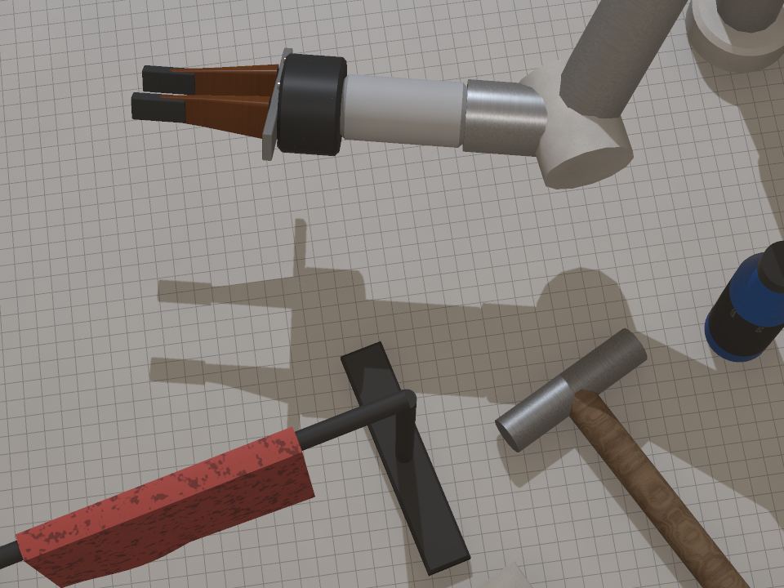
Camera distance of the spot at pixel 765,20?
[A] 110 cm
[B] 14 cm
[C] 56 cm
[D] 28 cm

A

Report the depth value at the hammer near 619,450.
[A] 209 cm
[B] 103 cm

B

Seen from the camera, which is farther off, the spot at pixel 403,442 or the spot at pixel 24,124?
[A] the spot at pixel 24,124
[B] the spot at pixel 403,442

A

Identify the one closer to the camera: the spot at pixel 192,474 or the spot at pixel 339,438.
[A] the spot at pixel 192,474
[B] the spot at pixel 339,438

A

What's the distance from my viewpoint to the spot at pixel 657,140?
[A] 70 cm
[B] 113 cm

B

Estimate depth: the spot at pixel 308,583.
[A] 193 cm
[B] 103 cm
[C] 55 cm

B

